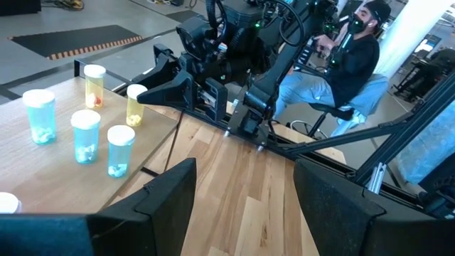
State the lateral offset of the yellow medicine bottle at (x=94, y=70) with respect to the gripper tips. Reply in plain English.
Answer:
0.201 m to the left, approximately.
Would the gripper still be short of the yellow medicine bottle at (x=94, y=70) after advancing 0.14 m in the direction it points? True or false?
Answer:
true
